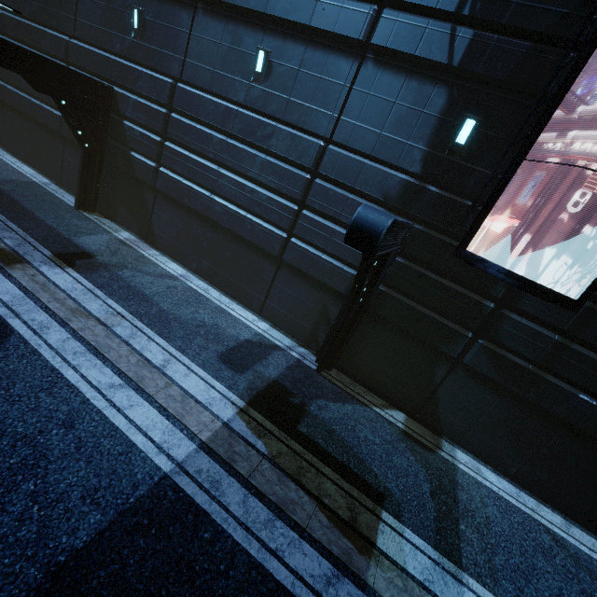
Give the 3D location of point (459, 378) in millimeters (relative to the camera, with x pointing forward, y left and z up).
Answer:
(8234, -4439, -2200)

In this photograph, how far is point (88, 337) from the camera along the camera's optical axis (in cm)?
668

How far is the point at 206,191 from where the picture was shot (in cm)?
1045

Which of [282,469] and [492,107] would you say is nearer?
[282,469]

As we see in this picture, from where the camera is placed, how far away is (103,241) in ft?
36.1

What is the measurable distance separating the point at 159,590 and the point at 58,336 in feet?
17.1

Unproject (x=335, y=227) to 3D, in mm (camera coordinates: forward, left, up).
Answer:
(8711, -1075, 2082)

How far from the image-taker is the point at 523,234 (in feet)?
22.5

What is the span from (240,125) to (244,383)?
25.6 feet

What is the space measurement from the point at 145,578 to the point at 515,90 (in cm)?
1074

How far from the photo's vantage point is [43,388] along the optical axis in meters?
5.28

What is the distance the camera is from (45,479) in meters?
4.16

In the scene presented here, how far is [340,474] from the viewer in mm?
6168

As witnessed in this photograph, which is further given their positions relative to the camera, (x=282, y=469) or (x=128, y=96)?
(x=128, y=96)

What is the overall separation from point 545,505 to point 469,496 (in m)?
2.69

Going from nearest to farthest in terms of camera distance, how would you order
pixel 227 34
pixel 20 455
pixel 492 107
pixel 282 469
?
pixel 20 455 < pixel 282 469 < pixel 492 107 < pixel 227 34

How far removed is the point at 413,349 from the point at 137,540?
24.2ft

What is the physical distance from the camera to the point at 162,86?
10.3 metres

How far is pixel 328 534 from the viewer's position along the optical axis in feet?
16.4

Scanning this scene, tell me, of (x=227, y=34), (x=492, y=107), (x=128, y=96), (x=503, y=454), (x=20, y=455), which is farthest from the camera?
(x=128, y=96)

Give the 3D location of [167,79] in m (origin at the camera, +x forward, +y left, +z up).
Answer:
(10.20, 4.48, 7.47)

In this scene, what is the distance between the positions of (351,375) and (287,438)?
3.80 meters
